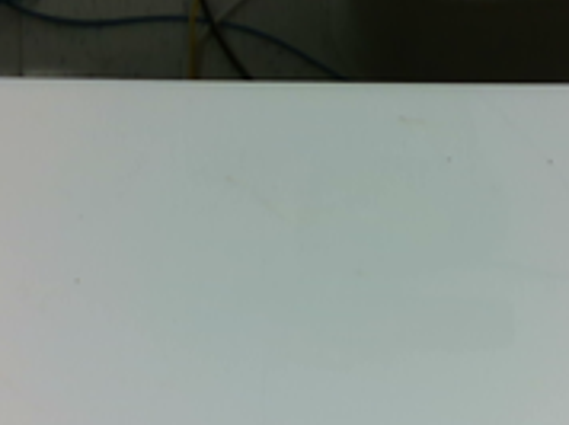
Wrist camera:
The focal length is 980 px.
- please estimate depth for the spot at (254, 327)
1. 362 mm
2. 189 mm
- 1. 362 mm
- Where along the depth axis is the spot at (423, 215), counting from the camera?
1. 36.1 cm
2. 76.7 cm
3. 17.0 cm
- 1. 36.1 cm
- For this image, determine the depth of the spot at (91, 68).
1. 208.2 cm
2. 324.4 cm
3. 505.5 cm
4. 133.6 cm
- 4. 133.6 cm
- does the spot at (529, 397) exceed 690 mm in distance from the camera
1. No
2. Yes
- 1. No
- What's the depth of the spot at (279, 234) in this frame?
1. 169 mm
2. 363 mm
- 2. 363 mm
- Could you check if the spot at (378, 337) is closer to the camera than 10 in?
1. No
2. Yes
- 1. No
